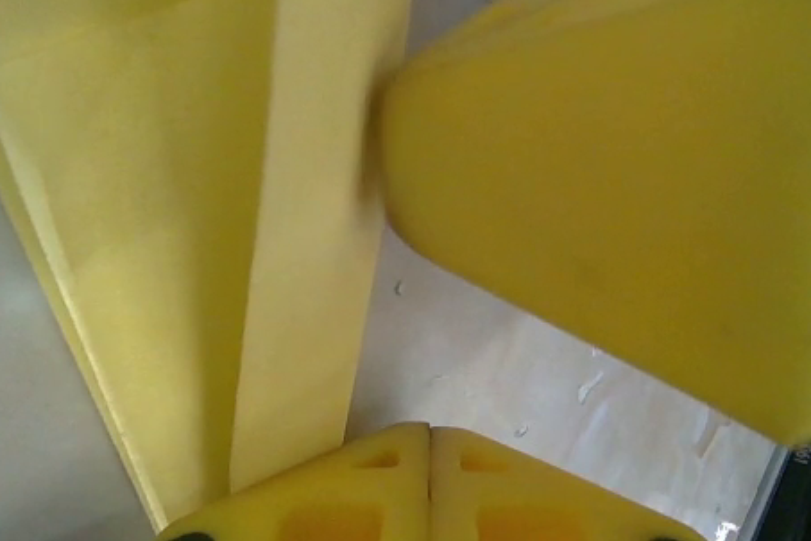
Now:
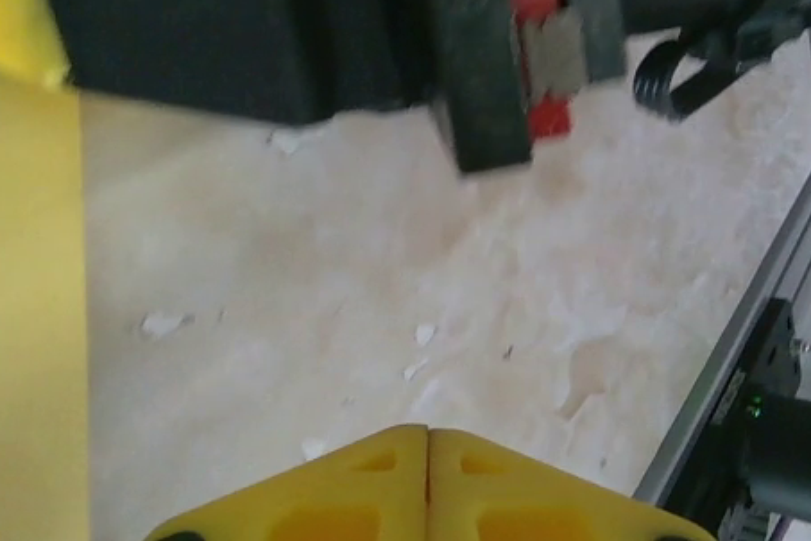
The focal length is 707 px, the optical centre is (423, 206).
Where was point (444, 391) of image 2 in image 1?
[609, 418]
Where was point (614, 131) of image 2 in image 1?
hidden
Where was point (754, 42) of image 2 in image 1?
moved
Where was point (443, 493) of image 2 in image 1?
on the gripper
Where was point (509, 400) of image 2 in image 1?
[660, 431]
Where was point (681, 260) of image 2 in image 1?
hidden
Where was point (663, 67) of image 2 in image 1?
moved
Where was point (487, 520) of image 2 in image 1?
on the gripper
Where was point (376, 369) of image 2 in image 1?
[552, 386]
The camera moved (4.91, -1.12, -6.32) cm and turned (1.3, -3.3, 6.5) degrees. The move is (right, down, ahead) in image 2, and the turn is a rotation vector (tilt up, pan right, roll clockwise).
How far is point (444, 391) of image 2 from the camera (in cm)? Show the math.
Same point in image 1: (609, 418)
Lens distortion: small
Without the rotation = (609, 418) rotated by (-1.3, 3.3, -6.5) degrees = (679, 414)
Disparity in x = 679 - 444 = 235 px
Pixels from centre = 679 - 423 = 256 px
Depth = (focal length × move right - pixels from centre × move ahead) / disparity = (707 × 4.91 - 256 × (-6.32)) / 235 = (3471.37 - (-1617.92)) / 235 = 5089.29 / 235 = 21.7 cm
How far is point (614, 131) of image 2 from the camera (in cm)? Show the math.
Same point in image 1: hidden, so can't triangulate
Depth by eye ≈ 29.0 cm
